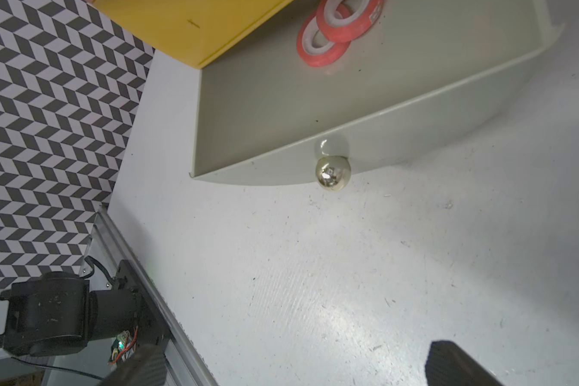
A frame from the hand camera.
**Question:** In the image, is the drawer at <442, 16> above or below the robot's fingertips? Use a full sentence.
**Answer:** In the image, the drawer at <442, 16> is above the robot's fingertips.

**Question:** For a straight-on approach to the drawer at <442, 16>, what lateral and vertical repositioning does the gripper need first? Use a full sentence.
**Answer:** In the wrist camera view, aligning the jaws with the drawer at <442, 16> takes a move of 3.8 inches right and 3.8 inches up.

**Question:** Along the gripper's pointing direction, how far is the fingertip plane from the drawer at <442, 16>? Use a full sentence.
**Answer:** The approach-axis offset between the TCP and the drawer at <442, 16> is 5.4 inches.

